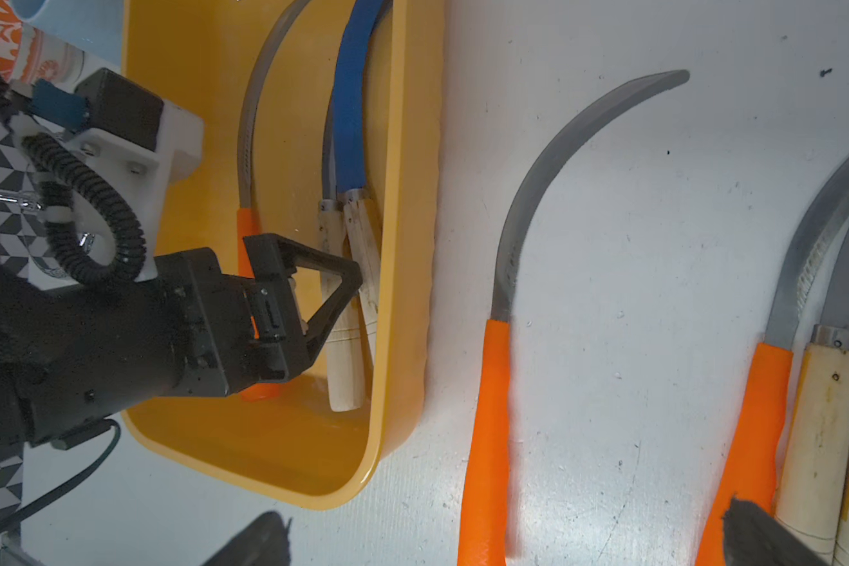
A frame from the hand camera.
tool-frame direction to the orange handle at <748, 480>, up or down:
down
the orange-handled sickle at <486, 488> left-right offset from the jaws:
1.1 cm to the right
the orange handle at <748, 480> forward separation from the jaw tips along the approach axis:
7.9 cm
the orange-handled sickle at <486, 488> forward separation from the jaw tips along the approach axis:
10.8 cm
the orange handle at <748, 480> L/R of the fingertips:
right
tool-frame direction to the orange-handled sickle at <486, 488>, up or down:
down
